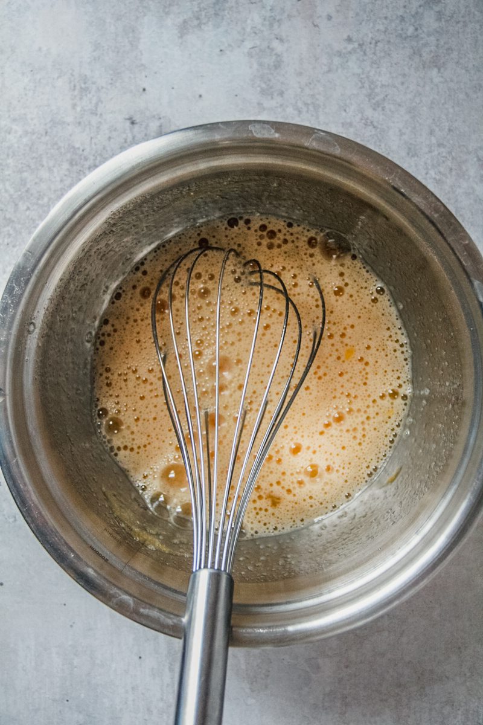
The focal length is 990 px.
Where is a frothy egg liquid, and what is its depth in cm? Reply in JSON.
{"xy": [319, 411], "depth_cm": 46.3}
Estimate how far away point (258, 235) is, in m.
0.469
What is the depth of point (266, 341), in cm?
46.7
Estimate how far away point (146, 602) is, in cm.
39.6
